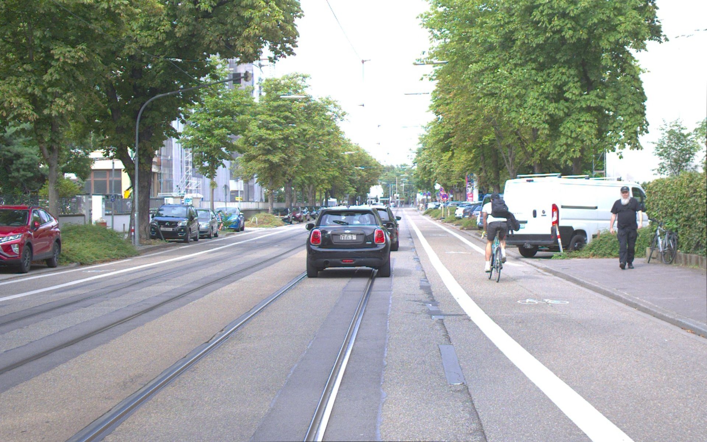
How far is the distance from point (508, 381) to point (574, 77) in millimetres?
34775

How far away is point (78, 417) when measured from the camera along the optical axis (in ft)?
29.7

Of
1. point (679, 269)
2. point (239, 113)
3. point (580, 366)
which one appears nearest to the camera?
point (580, 366)

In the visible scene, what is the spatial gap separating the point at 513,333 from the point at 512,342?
1.07 m

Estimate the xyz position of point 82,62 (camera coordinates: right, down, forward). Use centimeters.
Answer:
(-731, -417, 3437)

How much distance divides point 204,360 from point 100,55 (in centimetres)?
2734

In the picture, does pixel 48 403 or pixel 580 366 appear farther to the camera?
pixel 580 366

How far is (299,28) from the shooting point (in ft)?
140

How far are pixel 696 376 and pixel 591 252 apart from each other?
2374 cm

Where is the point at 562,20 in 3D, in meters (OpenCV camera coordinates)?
(7.39, -6.78, 44.03)

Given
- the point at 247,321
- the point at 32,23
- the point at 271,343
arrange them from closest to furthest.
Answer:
the point at 271,343
the point at 247,321
the point at 32,23

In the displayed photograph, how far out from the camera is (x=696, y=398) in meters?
9.75

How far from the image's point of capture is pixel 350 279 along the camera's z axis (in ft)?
81.5

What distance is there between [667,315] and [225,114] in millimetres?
51247

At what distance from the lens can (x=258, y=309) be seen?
59.5 feet

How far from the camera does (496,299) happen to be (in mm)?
20045

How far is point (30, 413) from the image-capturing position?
9.26 meters

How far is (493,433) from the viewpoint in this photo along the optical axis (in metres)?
8.41

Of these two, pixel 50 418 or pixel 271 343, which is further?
pixel 271 343

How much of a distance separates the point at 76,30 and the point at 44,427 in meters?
29.0

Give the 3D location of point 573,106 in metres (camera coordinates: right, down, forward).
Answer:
(7.80, -3.85, 44.26)

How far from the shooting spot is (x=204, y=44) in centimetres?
4621

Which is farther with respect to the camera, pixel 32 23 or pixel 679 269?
pixel 32 23
